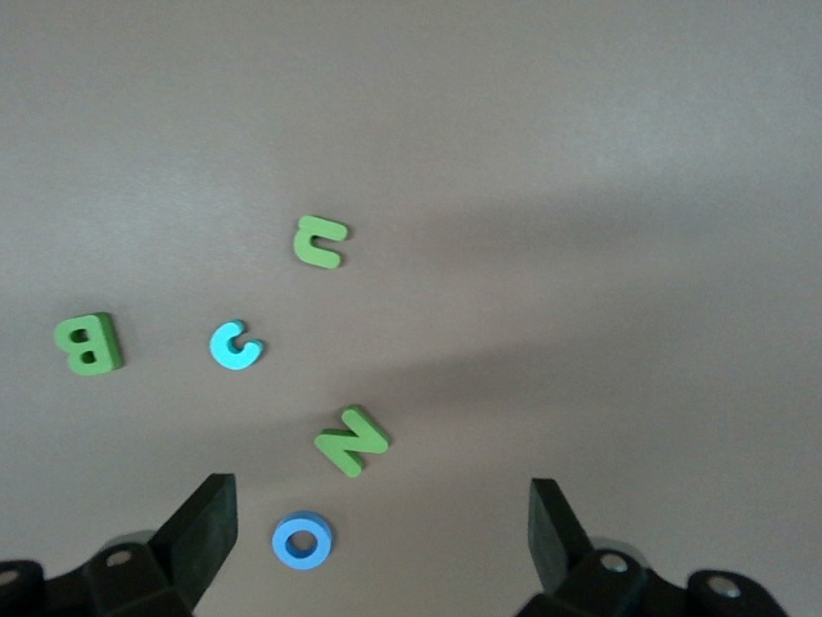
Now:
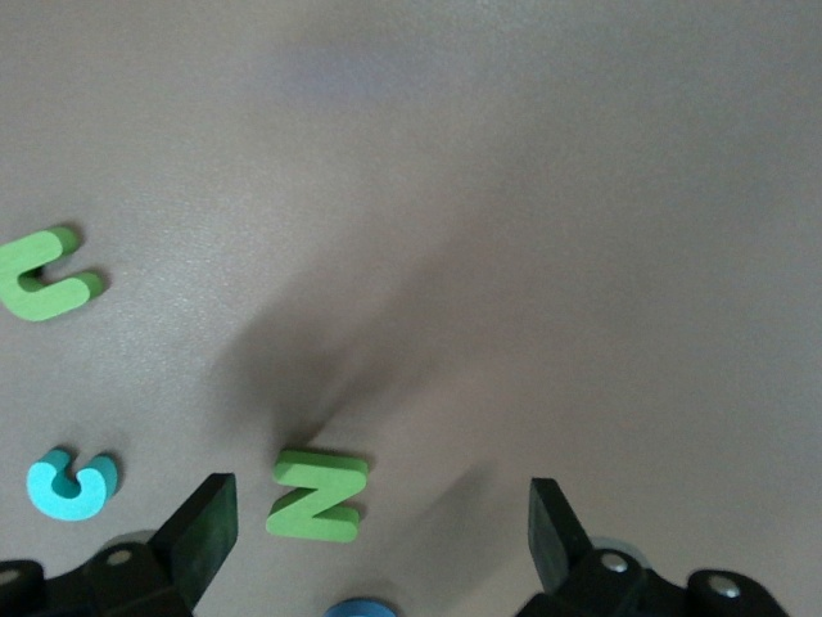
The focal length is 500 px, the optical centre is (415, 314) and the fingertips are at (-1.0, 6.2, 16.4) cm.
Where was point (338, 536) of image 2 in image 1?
[347, 470]
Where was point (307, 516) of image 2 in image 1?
[341, 447]
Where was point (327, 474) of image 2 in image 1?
[369, 431]
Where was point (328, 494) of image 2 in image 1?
[361, 443]
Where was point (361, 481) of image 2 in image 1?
[384, 446]
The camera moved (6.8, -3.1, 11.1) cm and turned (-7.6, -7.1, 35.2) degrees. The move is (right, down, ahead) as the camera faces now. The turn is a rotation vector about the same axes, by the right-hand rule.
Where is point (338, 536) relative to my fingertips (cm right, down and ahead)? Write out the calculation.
Same point in image 1: (347, 470)
Lens distortion: small
With the camera's turn undone = (347, 470) rotated by (7.6, 7.1, -35.2) degrees = (486, 396)
Parallax in x = 486 − 338 = 148 px
Pixels from centre = 486 − 415 = 71 px
Depth = (focal length × move right − pixels from centre × move ahead) ÷ parallax = (500 × 6.8 − 71 × 11.1) ÷ 148 = (3400 − 788.1) ÷ 148 = 2611.9 ÷ 148 = 17.6 cm
Right of the camera = (x − centre x) × depth ÷ focal length = (338 − 415) × 17.6 ÷ 500 = -2.7 cm
Down from the camera = (y − centre y) × depth ÷ focal length = (536 − 314) × 17.6 ÷ 500 = 7.8 cm
Offset = (right, down, depth) − fingertips = (-2.7, 7.8, 17.6) − (-1.0, 6.2, 16.4) = (-1.7, 1.6, 1.2) cm
Between the fingers? maybe
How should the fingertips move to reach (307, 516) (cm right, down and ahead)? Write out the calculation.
Same point in image 1: (341, 447)
Lens distortion: small
With the camera's turn undone = (341, 447) rotated by (7.6, 7.1, -35.2) degrees = (469, 381)
Parallax in x = 469 − 307 = 162 px
Pixels from centre = 469 − 415 = 54 px
Depth = (focal length × move right − pixels from centre × move ahead) ÷ parallax = (500 × 6.8 − 54 × 11.1) ÷ 162 = (3400 − 599.4) ÷ 162 = 2800.6 ÷ 162 = 17.3 cm
Right of the camera = (x − centre x) × depth ÷ focal length = (307 − 415) × 17.3 ÷ 500 = -3.7 cm
Down from the camera = (y − centre y) × depth ÷ focal length = (516 − 314) × 17.3 ÷ 500 = 7.0 cm
Offset = (right, down, depth) − fingertips = (-3.7, 7.0, 17.3) − (-1.0, 6.2, 16.4) = (-2.7, 0.8, 0.9) cm
Between the fingers? maybe
